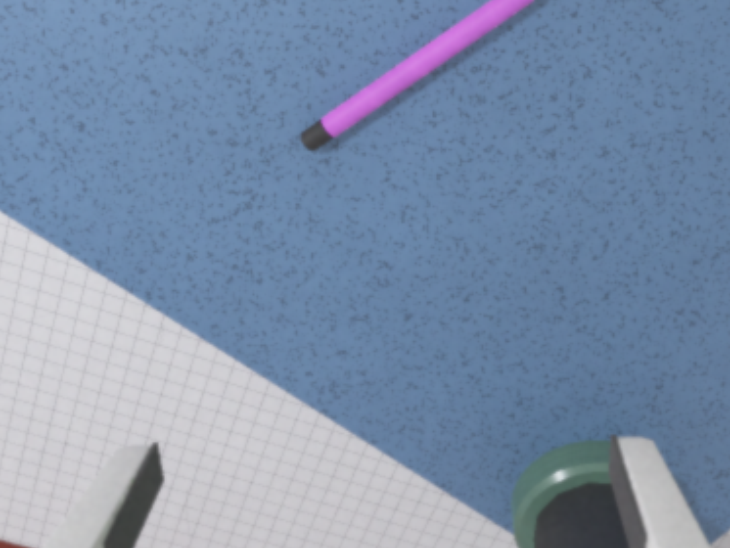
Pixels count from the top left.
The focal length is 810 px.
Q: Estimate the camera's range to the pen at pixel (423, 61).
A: 0.337 metres.
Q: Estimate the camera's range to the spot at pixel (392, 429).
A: 0.452 metres.
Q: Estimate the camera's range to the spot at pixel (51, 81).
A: 0.367 metres.
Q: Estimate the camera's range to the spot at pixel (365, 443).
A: 0.461 metres.
